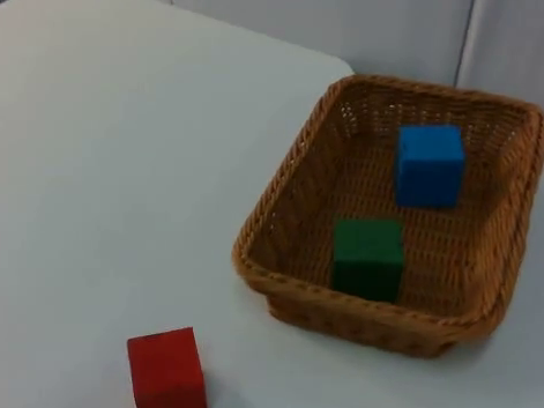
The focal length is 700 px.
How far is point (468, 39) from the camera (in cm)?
70.8
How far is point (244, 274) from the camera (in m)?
0.512
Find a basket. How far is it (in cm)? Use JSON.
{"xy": [285, 238], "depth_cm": 59.1}
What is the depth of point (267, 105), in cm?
77.1
